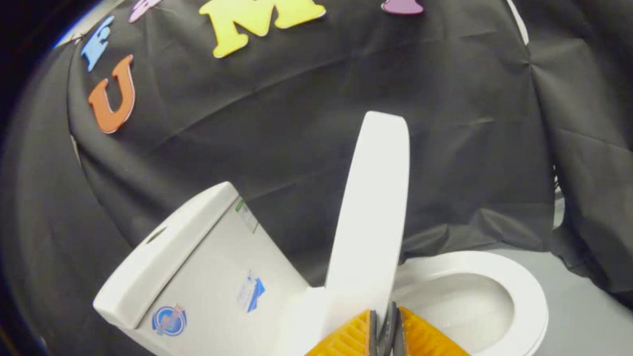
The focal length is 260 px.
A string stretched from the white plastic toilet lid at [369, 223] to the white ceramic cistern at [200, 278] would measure 29.0 cm.
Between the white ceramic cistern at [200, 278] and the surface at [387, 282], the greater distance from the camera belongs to the white ceramic cistern at [200, 278].
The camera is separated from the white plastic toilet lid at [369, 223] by 13.2 cm.
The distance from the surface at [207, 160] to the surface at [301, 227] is 50.4 cm.
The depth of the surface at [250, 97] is 82.9 cm.
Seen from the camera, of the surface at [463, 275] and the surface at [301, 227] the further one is the surface at [301, 227].
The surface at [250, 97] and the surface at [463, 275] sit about 85.7 cm from each other.
